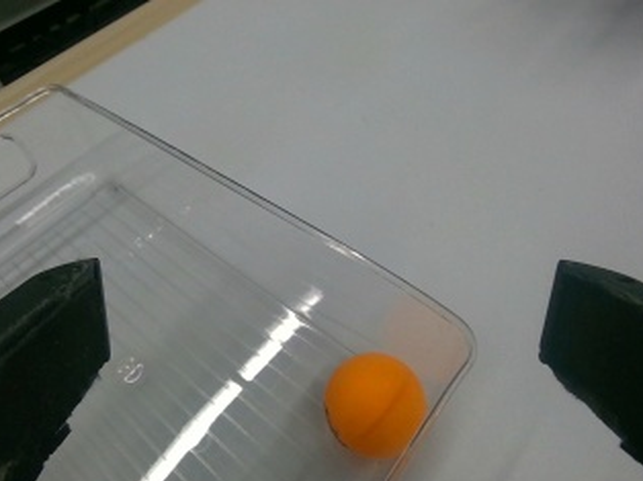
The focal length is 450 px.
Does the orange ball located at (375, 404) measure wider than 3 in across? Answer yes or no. No
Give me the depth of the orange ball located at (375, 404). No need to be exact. In camera coordinates, the orange ball located at (375, 404) has a depth of 16 cm.
